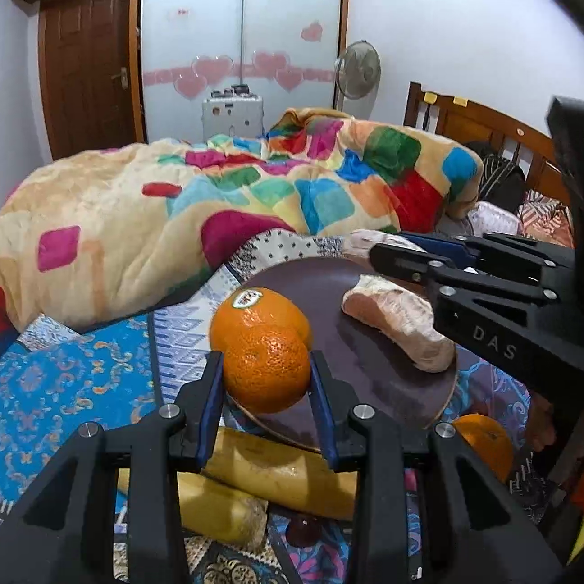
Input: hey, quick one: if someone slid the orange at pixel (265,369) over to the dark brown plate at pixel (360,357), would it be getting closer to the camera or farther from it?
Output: farther
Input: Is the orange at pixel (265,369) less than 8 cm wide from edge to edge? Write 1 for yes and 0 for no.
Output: 1
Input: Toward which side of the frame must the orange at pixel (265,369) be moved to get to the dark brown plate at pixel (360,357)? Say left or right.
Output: right
